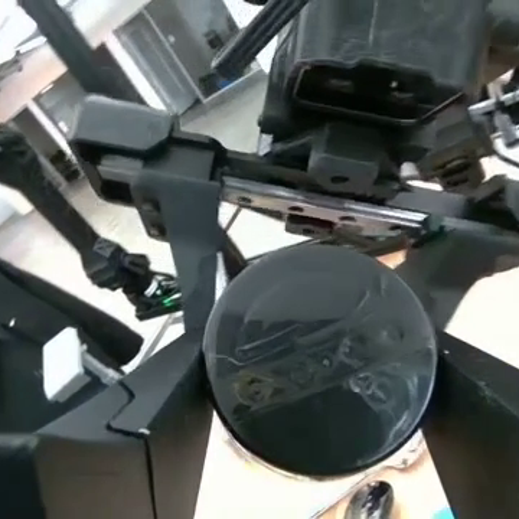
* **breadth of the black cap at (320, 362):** 4.2 cm
